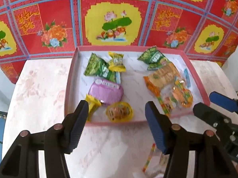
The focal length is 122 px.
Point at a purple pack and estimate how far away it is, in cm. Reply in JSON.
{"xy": [106, 91], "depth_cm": 21.2}
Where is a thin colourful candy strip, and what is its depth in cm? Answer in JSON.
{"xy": [150, 156], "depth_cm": 15.8}
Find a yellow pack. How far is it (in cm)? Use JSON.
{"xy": [115, 61], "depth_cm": 23.0}
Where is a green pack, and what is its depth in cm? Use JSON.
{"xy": [151, 56], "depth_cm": 26.4}
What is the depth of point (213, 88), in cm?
26.4
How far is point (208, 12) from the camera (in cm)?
21.1
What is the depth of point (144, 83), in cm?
25.3
